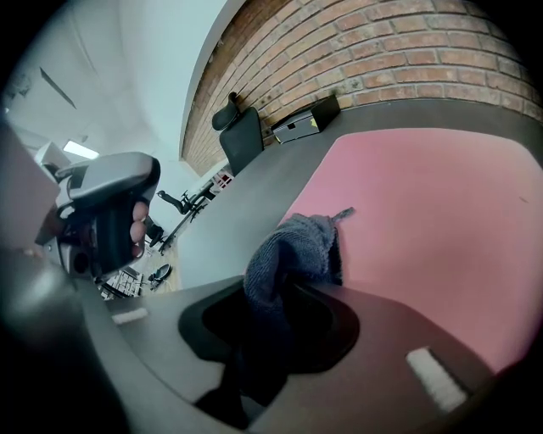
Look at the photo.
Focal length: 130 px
Do you think point (310,224) or point (171,163) is closer to the camera?
Answer:
point (310,224)
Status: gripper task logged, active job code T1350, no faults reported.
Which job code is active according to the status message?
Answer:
T1350
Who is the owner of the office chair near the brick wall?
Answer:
The photo can't tell us that.
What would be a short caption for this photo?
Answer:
Gripper holding a cloth by a pink mat
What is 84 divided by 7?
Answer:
12
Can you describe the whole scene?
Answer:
A wide-angle view looks over a grey table with a pink rectangular surface on it and a dark bluish cloth at the gripper. A brick wall, a dark chair and a black box are in the background. On the left, a hand is holding a dark and grey device.
